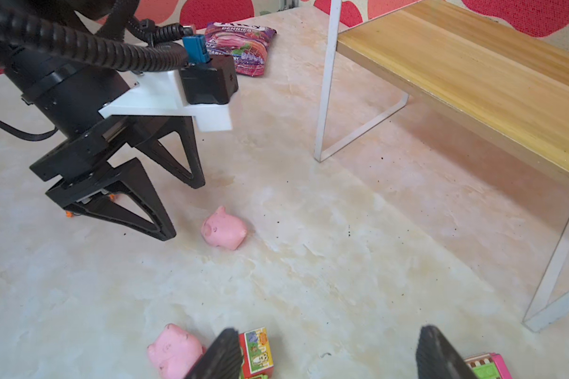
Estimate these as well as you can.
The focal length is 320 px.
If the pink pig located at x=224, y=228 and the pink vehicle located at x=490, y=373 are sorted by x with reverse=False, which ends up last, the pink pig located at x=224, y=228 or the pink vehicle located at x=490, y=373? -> the pink vehicle
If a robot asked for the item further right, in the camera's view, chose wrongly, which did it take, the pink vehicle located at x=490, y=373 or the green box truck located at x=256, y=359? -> the green box truck
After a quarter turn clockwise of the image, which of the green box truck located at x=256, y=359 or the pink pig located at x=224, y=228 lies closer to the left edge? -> the green box truck
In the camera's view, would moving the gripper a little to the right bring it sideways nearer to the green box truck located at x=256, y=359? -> no
